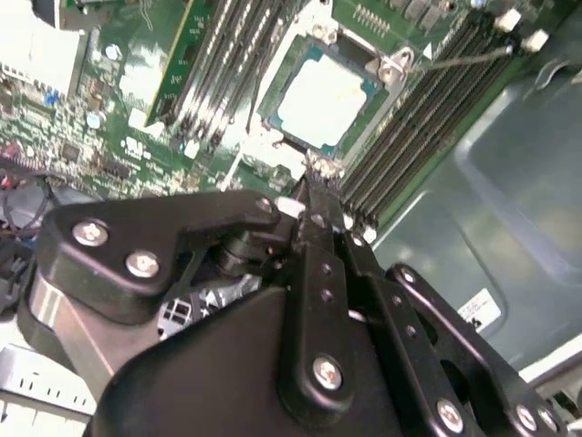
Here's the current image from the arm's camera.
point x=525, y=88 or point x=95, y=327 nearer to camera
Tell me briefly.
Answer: Point x=95, y=327 is closest.
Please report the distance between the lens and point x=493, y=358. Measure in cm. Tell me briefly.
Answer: 9.5 cm or so.
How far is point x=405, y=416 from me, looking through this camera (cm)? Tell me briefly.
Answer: The camera is 6.8 cm from point x=405, y=416.
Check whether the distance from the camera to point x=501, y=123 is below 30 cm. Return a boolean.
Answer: True
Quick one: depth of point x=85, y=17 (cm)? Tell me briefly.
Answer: Looks like 15.8 cm.
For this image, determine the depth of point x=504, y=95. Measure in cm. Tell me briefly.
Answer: Point x=504, y=95 sits about 21.7 cm away.
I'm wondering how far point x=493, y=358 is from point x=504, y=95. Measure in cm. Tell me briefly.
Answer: approx 18.2 cm
